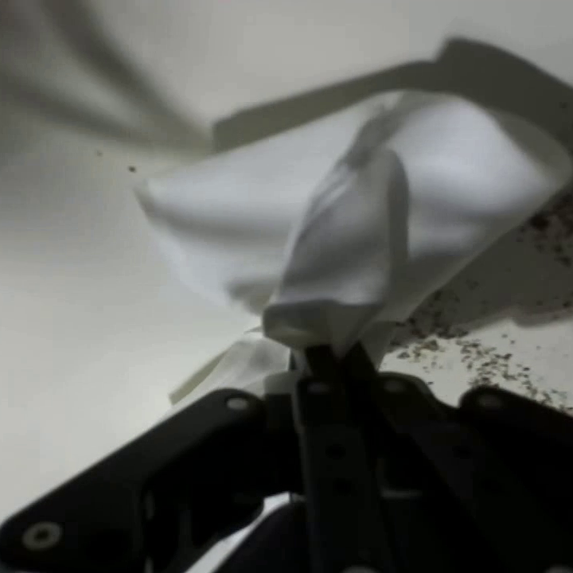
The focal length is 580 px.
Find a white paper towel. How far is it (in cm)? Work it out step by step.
Position in the image: (325, 221)
Opposite edges: (190, 285), (562, 148)
Span in the image = sqrt((562 - 190)^2 + (285 - 148)^2) = 396 px
Real span: about 9.5 cm
Distance = focal length * real span / span in the image = 580 * 9.5 / 396 = 13.9 cm
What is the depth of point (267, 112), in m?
0.129
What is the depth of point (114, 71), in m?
0.121
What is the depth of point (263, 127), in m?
0.131
